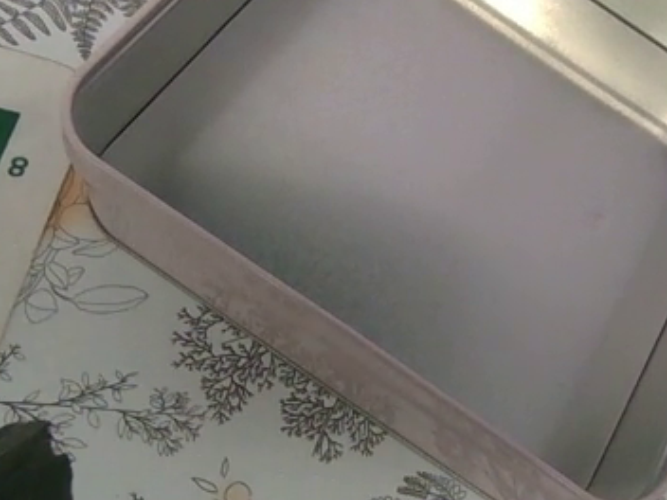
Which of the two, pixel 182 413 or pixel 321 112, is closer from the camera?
pixel 182 413

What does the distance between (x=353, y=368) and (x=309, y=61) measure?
117mm

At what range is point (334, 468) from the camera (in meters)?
0.24

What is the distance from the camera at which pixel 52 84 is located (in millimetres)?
268

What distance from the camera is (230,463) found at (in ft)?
0.79

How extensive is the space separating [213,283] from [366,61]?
0.10 m

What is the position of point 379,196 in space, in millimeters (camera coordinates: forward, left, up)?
(273, -16, 18)

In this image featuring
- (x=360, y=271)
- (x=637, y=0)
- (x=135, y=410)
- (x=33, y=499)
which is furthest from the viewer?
(x=637, y=0)

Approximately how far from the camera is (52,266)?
252mm

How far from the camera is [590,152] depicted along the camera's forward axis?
29.0cm

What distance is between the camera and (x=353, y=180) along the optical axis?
0.27m

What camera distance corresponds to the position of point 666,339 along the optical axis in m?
0.26

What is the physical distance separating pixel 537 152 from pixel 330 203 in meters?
0.08

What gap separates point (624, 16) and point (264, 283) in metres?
0.19

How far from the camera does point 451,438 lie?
22.2 cm

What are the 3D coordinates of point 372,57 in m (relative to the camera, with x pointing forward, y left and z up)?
(0.289, -0.014, 0.069)

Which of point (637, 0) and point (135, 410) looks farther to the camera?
point (637, 0)

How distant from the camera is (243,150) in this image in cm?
27.1

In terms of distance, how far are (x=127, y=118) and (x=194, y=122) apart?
2.1 centimetres

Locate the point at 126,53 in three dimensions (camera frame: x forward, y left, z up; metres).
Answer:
(0.232, 0.057, 0.055)

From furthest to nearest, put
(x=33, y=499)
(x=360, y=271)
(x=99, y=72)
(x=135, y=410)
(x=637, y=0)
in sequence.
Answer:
(x=637, y=0), (x=360, y=271), (x=135, y=410), (x=99, y=72), (x=33, y=499)

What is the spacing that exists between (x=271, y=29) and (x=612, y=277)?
0.15 m

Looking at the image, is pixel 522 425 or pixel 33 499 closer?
pixel 33 499
